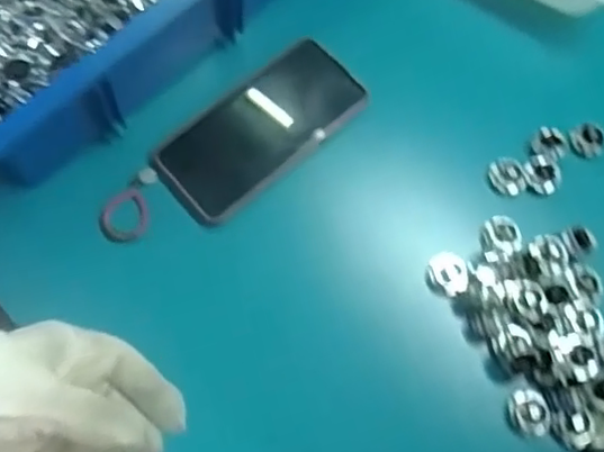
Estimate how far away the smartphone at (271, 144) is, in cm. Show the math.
Opposite edges: (175, 199), (343, 65)
Actual span across the view ~ 16.9 cm
Span in pixels = sqrt((343 - 175)**2 + (199 - 65)**2) = 215 px
Focal length ~ 690 px
Depth = focal length * actual span / span in pixels = 690 * 16.9 / 215 = 54.2 cm
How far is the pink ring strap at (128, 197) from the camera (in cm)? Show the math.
Opposite edges: (101, 233), (158, 179)
Actual span across the view ~ 6.0 cm
Span in pixels = sqrt((158 - 101)**2 + (233 - 179)**2) = 79 px
Depth = focal length * actual span / span in pixels = 690 * 6.0 / 79 = 52.4 cm
